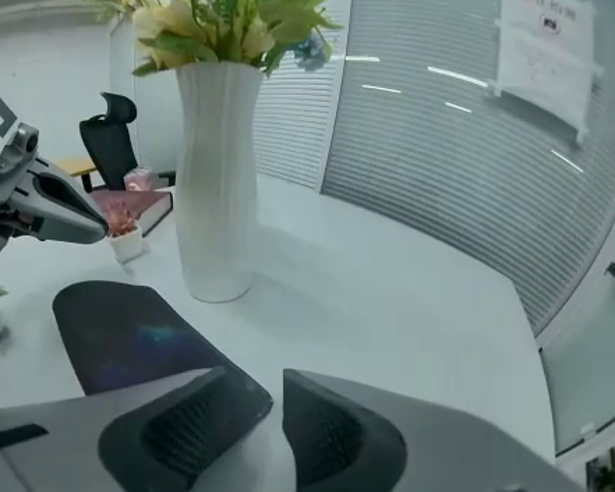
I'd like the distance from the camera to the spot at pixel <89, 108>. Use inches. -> 63.3
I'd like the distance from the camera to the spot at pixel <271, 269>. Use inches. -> 12.4
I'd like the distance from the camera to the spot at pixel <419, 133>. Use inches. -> 27.6
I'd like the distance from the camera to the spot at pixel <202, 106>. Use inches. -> 5.4
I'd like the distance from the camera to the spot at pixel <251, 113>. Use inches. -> 6.6
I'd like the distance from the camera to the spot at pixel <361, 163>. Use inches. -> 33.1
